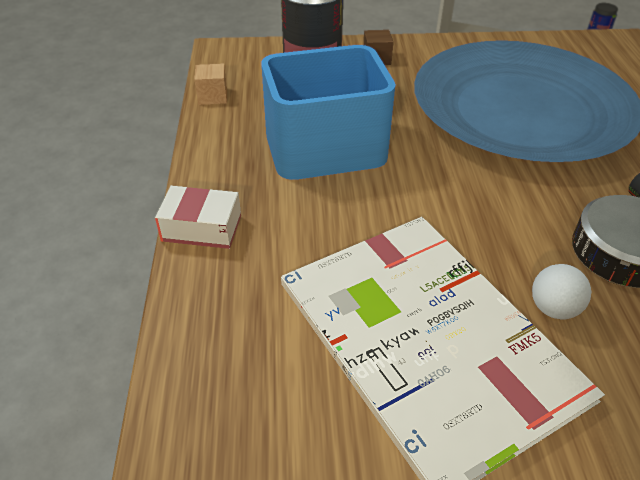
> I need to know: is pixel [441, 185] nearer the camera than the block near [380, 44] is?
Options: No | Yes
Yes
> I need to know: is pixel [517, 449] nearer the camera than the bin near [329, 120] is?
Options: No | Yes
Yes
> I need to know: is the box near [199, 217] nearer the camera than pixel [67, 223] is?
Options: No | Yes
Yes
> I need to know: is pixel [311, 226] nearer the camera than pixel [113, 302] is?
Options: Yes | No
Yes
> I need to know: is pixel [86, 317] nearer the camera than pixel [308, 100] is?
Options: Yes | No
No
> In three-dimensional space, how far apart are the block near [380, 44] and the box near [199, 217]?
Options: 27.8 inches | 19.8 inches | 10.0 inches | 14.1 inches
14.1 inches
